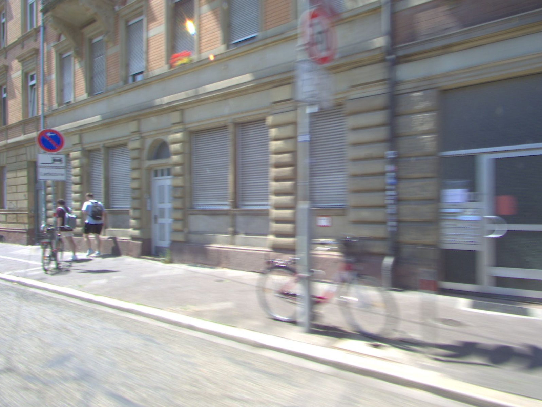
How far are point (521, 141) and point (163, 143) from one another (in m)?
8.62

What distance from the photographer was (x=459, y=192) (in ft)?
17.7

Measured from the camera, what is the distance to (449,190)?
548cm

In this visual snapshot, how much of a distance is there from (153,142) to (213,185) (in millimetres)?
2546

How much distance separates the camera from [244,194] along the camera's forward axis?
319 inches

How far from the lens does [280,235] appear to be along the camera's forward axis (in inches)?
282

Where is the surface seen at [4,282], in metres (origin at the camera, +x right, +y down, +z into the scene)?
(-5.79, 1.66, 7.53)

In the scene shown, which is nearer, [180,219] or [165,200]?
[180,219]

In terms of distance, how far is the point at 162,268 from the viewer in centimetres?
831

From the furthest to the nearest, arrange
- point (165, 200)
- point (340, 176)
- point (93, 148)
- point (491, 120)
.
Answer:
point (93, 148)
point (165, 200)
point (340, 176)
point (491, 120)

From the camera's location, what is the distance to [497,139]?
505 cm

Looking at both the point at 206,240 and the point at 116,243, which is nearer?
the point at 206,240

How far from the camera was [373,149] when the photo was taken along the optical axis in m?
5.95

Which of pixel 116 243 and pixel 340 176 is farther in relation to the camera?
pixel 116 243

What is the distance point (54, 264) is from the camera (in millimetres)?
9311

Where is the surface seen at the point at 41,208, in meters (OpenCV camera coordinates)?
(-9.70, 0.20, 14.65)

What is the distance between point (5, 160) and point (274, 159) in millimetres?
14745

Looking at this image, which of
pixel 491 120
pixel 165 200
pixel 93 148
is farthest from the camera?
pixel 93 148

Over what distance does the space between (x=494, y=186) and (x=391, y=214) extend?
63.7 inches

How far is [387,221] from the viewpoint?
5807mm

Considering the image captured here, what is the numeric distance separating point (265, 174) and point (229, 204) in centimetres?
112

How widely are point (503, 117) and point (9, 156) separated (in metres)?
18.5

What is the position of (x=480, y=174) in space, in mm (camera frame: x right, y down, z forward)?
(3354, -453, 5157)
